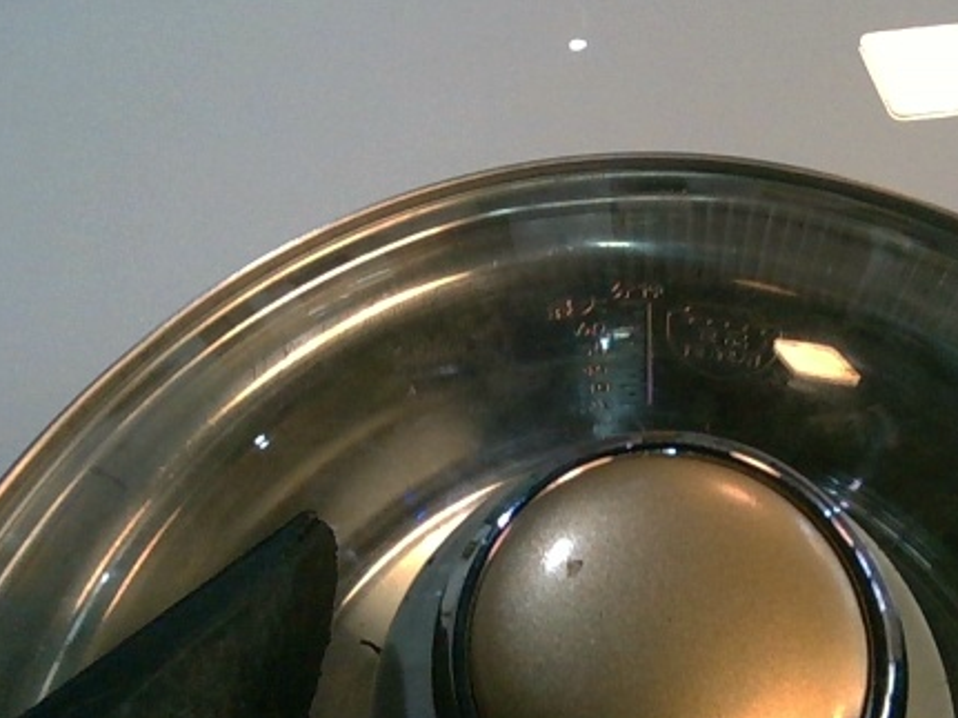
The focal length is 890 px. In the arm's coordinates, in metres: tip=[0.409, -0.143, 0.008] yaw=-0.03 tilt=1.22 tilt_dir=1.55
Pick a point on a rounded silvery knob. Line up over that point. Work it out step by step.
Rounded silvery knob: pixel (663, 621)
Where the gripper would land: (692, 551)
Error right in the picture ≈ -0.004 m
Error up in the picture ≈ -0.014 m
Picture right, in the arm's axes = (cos(yaw), sin(yaw)) = (cos(-0.03), sin(-0.03)) = (1.000, -0.030)
Picture up, in the arm's axes = (-sin(yaw), cos(yaw)) = (0.030, 1.000)
Move = error right × picture right + error up × picture up = -0.004 × (1.000, -0.030) + (-0.014) × (0.030, 1.000) = (-0.004, -0.014) m
Goal = tip + move = (0.409, -0.143) + (-0.004, -0.014) = (0.405, -0.157) m
Distance to move = √((-0.004)² + (-0.014)²) = 0.015 m
Lined up to begin with (within 0.02 m)? 0.015 < 0.02, so yes
